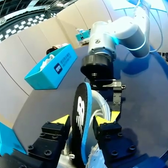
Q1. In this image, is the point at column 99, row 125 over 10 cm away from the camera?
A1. No.

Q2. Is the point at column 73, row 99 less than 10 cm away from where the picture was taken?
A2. No.

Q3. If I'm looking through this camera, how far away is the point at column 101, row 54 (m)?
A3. Approx. 0.211 m.

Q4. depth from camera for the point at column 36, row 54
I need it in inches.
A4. Approx. 67.6 in.

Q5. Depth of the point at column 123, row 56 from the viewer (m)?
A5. Approx. 0.399 m.

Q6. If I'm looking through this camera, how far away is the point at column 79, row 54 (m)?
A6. Approx. 0.710 m.

